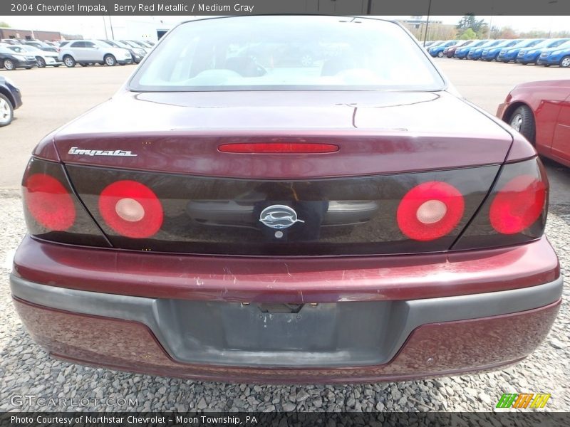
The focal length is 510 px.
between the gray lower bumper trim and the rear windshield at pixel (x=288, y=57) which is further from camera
rear windshield
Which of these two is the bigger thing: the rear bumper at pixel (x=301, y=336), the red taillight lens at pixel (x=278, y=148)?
rear bumper
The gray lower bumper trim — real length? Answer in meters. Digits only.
1.75
